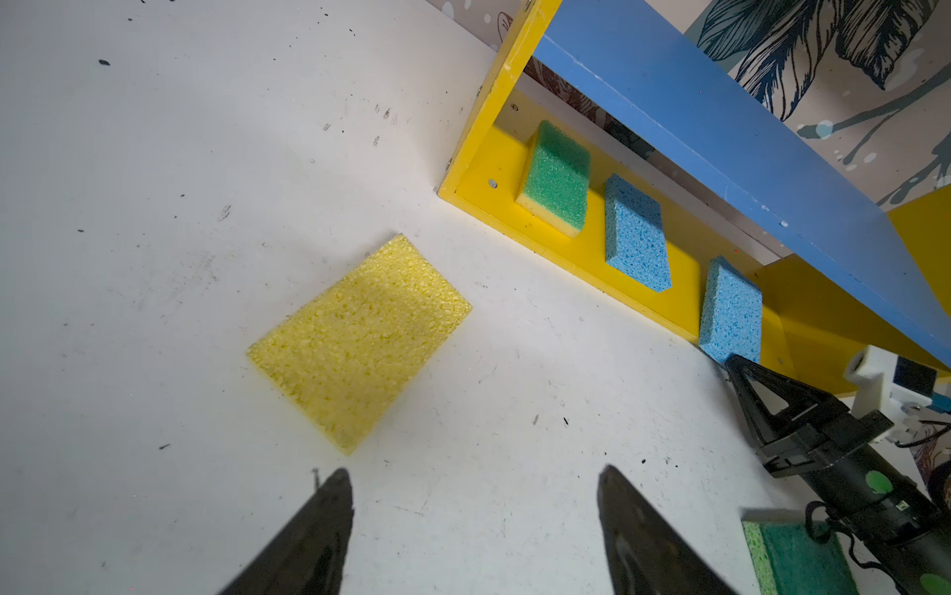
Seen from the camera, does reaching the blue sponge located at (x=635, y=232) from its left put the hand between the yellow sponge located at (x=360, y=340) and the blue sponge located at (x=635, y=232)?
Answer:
Yes
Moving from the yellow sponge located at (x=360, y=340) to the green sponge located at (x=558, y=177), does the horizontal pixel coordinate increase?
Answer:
Yes
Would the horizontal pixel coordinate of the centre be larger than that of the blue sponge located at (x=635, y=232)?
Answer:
No
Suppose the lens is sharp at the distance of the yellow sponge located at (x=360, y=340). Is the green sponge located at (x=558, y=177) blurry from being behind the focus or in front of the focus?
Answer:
Behind the focus
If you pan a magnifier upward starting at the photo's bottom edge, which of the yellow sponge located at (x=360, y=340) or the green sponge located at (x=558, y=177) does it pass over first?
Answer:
The yellow sponge
